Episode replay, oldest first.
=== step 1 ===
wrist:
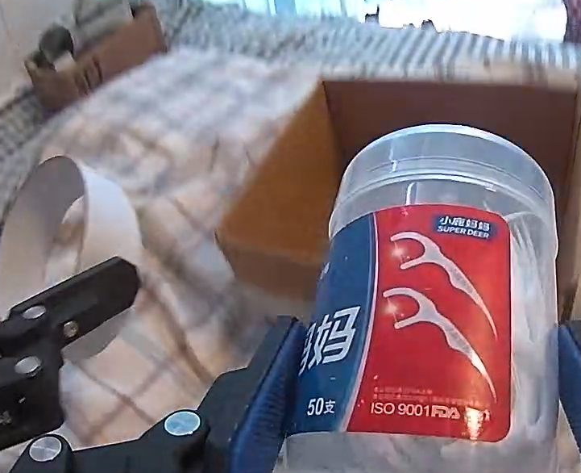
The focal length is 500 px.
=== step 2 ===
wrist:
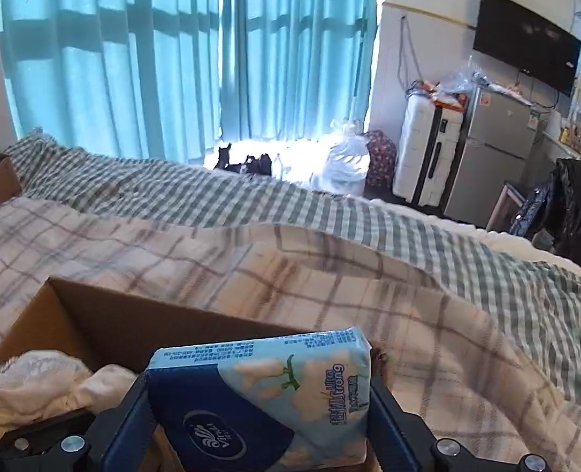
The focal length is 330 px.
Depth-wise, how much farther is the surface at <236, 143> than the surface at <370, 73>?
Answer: 37.9 centimetres.
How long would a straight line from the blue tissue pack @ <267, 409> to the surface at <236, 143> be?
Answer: 232.9 centimetres.
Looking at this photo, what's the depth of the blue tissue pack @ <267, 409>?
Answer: 8.9 centimetres.
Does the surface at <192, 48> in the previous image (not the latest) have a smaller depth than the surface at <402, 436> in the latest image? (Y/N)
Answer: N.
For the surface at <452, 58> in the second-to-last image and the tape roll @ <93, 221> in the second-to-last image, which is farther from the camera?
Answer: The surface at <452, 58> in the second-to-last image.
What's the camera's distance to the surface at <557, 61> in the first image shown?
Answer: 52.7 centimetres.
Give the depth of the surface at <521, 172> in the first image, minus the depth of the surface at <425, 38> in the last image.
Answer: -148.2 centimetres.
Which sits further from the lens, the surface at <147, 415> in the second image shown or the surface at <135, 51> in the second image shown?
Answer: The surface at <135, 51> in the second image shown.
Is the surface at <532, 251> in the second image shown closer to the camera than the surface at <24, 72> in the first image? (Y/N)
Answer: Y.
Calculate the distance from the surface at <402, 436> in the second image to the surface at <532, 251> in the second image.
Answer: 63.0 centimetres.
